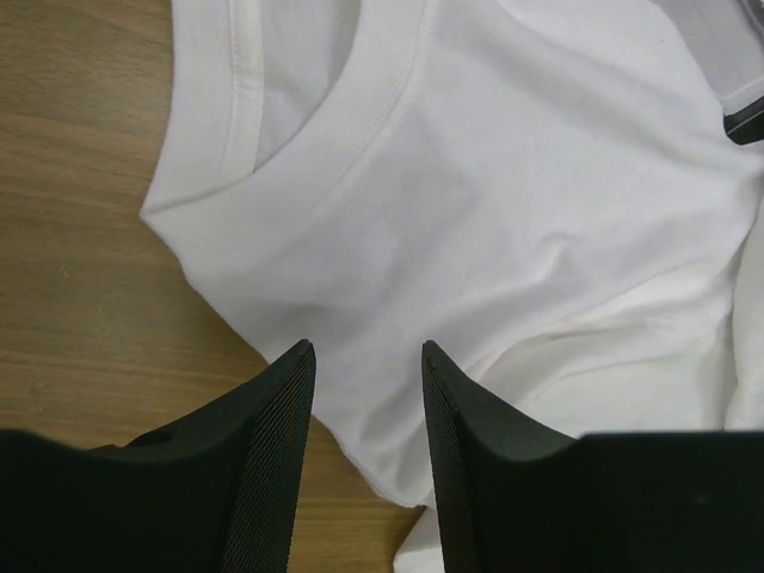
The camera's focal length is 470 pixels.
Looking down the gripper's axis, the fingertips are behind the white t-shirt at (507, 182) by seven centimetres.
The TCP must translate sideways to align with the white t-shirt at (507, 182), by six centimetres to the right.
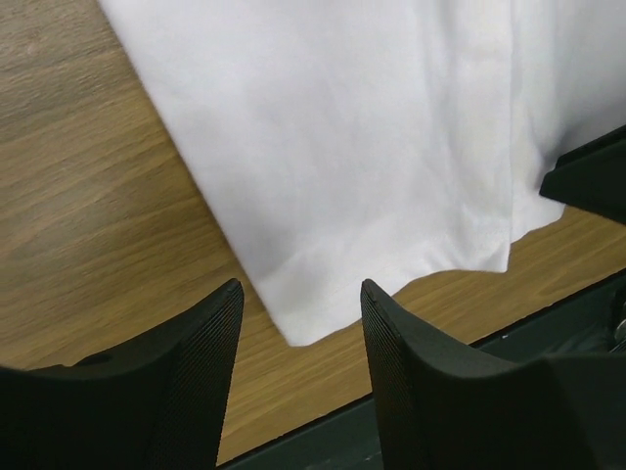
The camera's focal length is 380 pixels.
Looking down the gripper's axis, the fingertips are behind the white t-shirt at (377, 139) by six centimetres.
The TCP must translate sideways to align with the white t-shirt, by three centimetres to the right.
